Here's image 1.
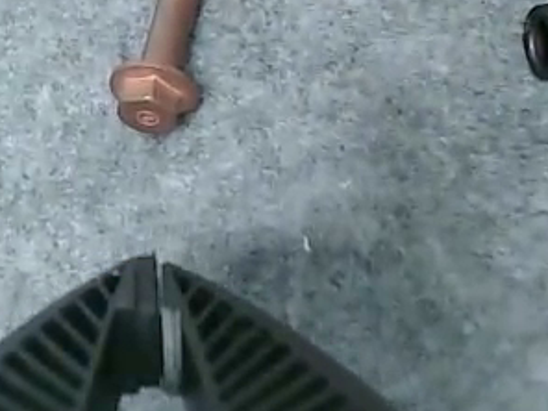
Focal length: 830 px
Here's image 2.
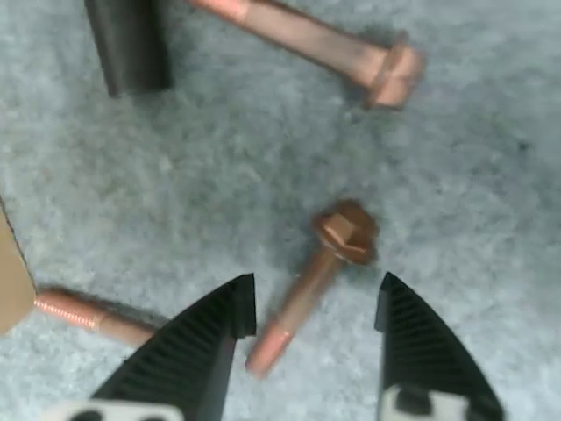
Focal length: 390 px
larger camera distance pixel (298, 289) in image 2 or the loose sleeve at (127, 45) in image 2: pixel (298, 289) in image 2
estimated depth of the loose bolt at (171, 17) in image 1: 20 centimeters
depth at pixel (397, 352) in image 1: 18 centimeters
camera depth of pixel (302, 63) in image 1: 21 centimeters
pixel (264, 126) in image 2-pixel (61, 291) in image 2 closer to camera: pixel (264, 126) in image 2
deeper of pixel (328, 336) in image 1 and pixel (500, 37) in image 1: pixel (500, 37) in image 1
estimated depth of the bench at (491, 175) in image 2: 11 centimeters
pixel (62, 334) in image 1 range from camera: 11 centimeters
